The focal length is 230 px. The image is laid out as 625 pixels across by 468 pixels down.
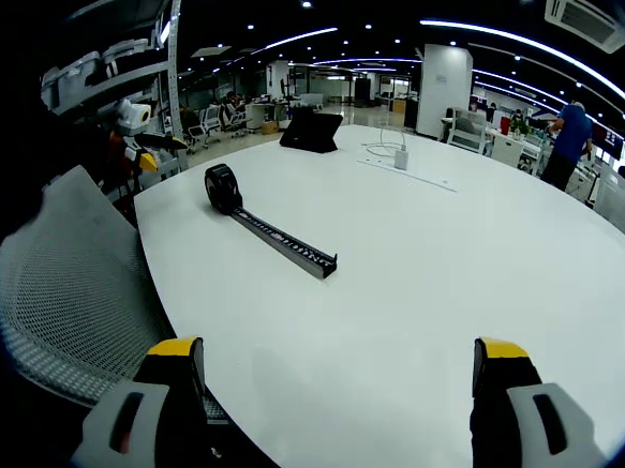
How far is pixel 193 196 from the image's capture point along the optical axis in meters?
0.501

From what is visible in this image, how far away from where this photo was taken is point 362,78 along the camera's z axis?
515.2cm

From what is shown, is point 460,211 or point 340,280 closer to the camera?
point 340,280

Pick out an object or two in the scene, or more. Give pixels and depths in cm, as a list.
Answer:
- tape measure (224, 187): 38.4 cm

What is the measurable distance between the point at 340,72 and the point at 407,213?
22.438 ft

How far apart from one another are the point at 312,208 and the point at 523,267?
0.394m

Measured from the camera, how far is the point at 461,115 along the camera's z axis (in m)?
2.298

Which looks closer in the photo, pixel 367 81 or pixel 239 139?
pixel 239 139

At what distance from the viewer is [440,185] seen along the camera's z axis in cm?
49.5

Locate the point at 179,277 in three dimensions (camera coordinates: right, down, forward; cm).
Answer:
(-19.0, 6.1, 28.0)

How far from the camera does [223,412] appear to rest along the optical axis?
5.68 inches

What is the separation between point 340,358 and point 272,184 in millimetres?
417

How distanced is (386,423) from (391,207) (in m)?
0.359

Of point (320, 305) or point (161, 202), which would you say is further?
point (161, 202)

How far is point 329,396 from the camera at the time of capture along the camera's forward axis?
0.517 feet

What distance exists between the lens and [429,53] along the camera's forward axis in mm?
3614

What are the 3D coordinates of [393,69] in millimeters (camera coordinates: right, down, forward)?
(2186, -4698, 4897)

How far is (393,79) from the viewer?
16.069ft
